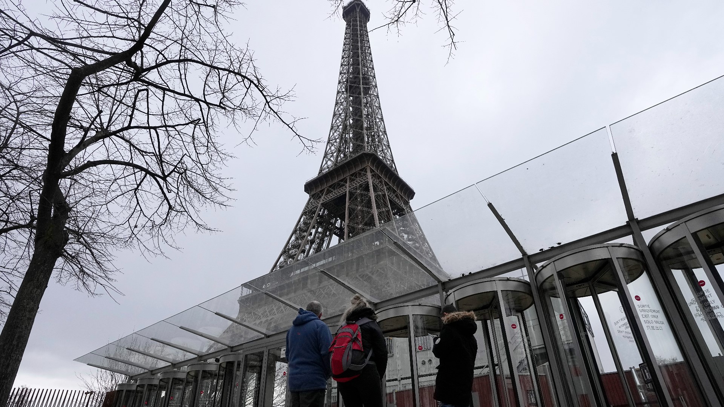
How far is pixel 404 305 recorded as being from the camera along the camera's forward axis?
22.6 ft

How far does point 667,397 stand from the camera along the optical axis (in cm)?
416

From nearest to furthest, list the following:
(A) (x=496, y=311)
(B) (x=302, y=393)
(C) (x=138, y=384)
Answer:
(B) (x=302, y=393) < (A) (x=496, y=311) < (C) (x=138, y=384)

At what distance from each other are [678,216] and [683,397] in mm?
2156

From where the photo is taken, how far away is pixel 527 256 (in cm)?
616

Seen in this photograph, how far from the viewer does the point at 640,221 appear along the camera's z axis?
5.36m

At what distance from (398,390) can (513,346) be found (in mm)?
1942

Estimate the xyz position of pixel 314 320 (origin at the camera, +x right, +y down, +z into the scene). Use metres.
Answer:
(-0.41, 1.00, 3.58)

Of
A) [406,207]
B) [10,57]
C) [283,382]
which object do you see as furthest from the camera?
[406,207]

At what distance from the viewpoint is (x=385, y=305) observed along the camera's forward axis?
7723 millimetres

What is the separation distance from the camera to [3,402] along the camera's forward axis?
3.92 m

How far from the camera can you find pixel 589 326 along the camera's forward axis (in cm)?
525

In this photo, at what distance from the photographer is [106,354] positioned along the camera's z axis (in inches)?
557

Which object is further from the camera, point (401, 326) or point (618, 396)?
point (401, 326)

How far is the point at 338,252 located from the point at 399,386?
252 cm

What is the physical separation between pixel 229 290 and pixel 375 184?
20.2 meters

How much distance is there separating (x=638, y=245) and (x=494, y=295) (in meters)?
1.94

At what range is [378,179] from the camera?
98.0ft

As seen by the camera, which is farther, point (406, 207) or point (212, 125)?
point (406, 207)

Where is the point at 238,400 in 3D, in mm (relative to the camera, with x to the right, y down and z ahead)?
(-2875, 4582, 9672)

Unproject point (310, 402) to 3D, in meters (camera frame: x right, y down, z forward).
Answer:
(-0.39, 1.53, 3.20)

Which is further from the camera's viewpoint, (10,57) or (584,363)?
(584,363)

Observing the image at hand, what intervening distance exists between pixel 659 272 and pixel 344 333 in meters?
3.91
